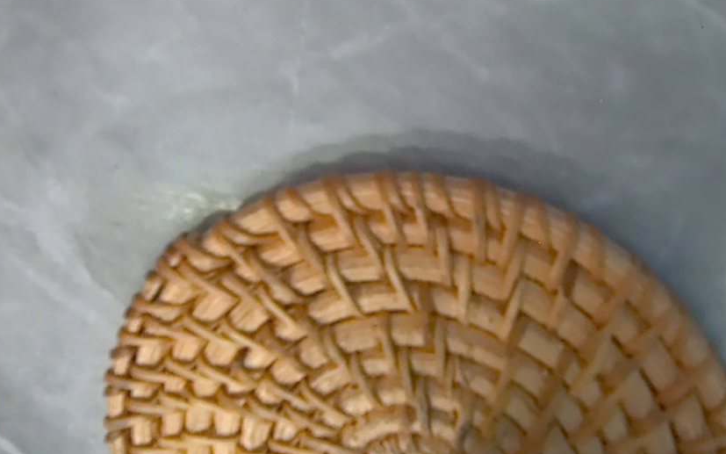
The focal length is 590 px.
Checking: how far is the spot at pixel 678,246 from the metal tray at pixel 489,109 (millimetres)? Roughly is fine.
I can't find the metal tray in this picture.
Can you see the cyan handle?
no
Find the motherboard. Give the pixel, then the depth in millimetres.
I can't find the motherboard in this picture.
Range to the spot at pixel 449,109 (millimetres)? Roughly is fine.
80 mm
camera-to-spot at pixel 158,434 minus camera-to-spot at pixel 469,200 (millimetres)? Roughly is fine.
30 mm
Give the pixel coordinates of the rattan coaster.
383,335
